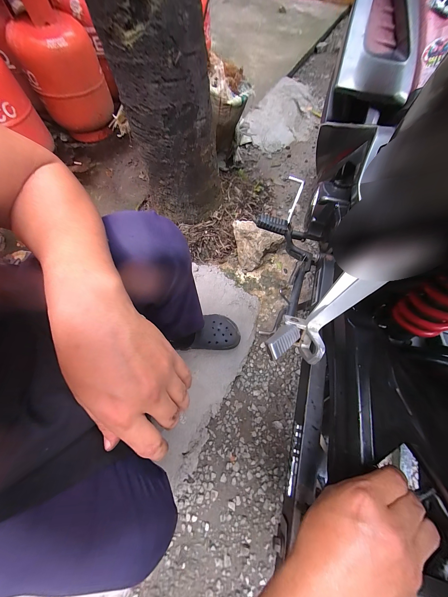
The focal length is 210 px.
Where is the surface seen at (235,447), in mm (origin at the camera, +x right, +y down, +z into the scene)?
(33, 441, 623)

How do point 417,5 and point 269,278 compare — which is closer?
point 417,5

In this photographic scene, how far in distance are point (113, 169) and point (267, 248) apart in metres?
0.85

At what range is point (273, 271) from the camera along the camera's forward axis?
846 mm

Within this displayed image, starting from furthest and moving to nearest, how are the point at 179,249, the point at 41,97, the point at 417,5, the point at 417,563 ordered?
the point at 41,97
the point at 417,5
the point at 179,249
the point at 417,563

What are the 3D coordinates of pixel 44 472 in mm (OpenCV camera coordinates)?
(-257, 249, 300)

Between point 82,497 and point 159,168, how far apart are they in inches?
31.22

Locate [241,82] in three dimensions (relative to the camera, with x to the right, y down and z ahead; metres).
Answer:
(0.059, -0.745, 0.723)

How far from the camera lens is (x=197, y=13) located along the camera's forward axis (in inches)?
17.29

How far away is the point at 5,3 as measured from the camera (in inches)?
29.12

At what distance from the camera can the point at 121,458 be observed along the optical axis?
360 millimetres

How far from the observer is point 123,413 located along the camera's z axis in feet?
0.51

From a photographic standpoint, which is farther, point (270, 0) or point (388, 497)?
point (270, 0)

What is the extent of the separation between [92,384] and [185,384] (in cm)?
9.0

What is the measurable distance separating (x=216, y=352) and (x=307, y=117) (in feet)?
4.85

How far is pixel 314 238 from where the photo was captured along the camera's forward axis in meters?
0.55

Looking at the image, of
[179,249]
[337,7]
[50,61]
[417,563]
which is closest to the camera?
[417,563]

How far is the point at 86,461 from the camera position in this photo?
330 millimetres

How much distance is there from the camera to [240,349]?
0.69 metres

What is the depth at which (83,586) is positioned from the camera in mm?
298

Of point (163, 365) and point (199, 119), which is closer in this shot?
point (163, 365)

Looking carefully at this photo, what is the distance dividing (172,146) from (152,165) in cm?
10.5

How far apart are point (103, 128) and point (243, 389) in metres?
1.34
